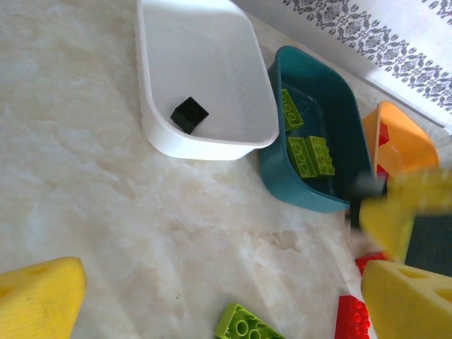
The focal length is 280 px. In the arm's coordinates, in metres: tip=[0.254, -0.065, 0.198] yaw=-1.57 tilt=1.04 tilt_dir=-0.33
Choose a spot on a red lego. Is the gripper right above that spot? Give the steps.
Red lego: at (352, 323)
Going straight down, the gripper lands at: (116, 302)
Error right in the picture ≈ 0.263 m
Error up in the picture ≈ -0.014 m
Picture right, in the arm's axes = (cos(yaw), sin(yaw)) = (cos(-1.57), sin(-1.57)) = (0.001, -1.000)
Picture up, in the arm's axes = (-sin(yaw), cos(yaw)) = (1.000, 0.001)
Move = error right × picture right + error up × picture up = 0.263 × (0.001, -1.000) + (-0.014) × (1.000, 0.001) = (-0.014, -0.263) m
New position = tip + move = (0.254, -0.065) + (-0.014, -0.263) = (0.240, -0.328) m
Distance to move = √((-0.014)² + (-0.263)²) = 0.263 m
Lined up (within 0.02 m)? 0.263 ≥ 0.02, so no
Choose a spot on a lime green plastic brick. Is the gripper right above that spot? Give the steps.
Lime green plastic brick: at (239, 324)
Going straight down, the gripper lands at: (116, 302)
Error right in the picture ≈ 0.114 m
Error up in the picture ≈ -0.016 m
Picture right, in the arm's axes = (cos(yaw), sin(yaw)) = (cos(-1.57), sin(-1.57)) = (0.001, -1.000)
Picture up, in the arm's axes = (-sin(yaw), cos(yaw)) = (1.000, 0.001)
Move = error right × picture right + error up × picture up = 0.114 × (0.001, -1.000) + (-0.016) × (1.000, 0.001) = (-0.016, -0.114) m
New position = tip + move = (0.254, -0.065) + (-0.016, -0.114) = (0.238, -0.179) m
Distance to move = √((-0.016)² + (-0.114)²) = 0.115 m
Lined up (within 0.02 m)? 0.115 ≥ 0.02, so no
